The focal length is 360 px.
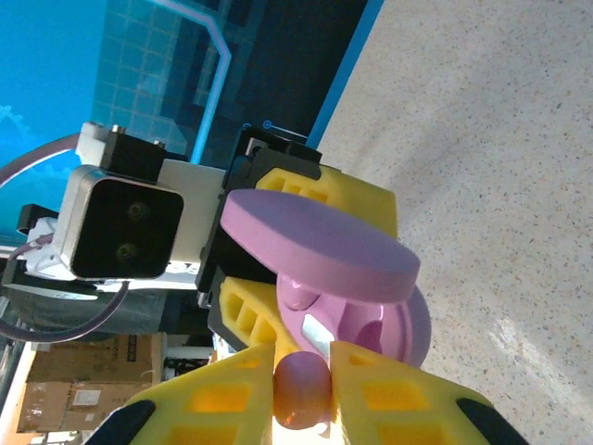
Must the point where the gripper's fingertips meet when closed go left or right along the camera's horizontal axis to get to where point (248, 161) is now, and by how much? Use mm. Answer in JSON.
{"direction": "left", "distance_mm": 23}

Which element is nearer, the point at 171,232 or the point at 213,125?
the point at 171,232

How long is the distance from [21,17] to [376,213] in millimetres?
679

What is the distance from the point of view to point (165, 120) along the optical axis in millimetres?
686

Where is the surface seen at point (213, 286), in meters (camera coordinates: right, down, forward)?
(-0.039, 0.028, 0.168)

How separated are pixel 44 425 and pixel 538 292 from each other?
2120mm

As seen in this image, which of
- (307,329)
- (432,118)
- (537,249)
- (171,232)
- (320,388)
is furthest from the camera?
(432,118)

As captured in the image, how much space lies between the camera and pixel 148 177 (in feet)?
0.511

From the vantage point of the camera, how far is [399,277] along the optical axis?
0.076 metres

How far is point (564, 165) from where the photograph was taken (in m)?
0.314

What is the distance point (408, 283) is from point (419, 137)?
17.35 inches

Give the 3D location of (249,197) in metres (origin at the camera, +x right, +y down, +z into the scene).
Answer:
(-0.013, -0.008, 0.099)

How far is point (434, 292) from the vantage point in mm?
414

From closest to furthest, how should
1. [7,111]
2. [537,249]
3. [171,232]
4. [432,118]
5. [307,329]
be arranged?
1. [307,329]
2. [171,232]
3. [537,249]
4. [432,118]
5. [7,111]

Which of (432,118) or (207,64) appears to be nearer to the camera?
(432,118)

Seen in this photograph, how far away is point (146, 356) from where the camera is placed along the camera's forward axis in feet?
6.202

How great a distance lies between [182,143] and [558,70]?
609 millimetres

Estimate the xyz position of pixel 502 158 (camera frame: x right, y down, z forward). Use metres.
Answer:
(0.209, -0.069, 0.367)

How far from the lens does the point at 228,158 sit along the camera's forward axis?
765 mm

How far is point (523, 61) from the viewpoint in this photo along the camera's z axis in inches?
14.41

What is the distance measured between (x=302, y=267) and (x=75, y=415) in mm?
2131

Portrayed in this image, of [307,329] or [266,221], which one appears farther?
[307,329]

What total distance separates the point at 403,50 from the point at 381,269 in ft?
1.815

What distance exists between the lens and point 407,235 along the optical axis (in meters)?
0.467

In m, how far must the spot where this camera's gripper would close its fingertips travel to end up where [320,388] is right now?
0.012

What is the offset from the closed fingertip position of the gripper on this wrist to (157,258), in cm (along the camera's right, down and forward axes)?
(-6.2, -2.1, 6.4)

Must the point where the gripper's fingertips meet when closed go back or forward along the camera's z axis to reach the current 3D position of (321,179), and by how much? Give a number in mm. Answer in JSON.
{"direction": "forward", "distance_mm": 35}
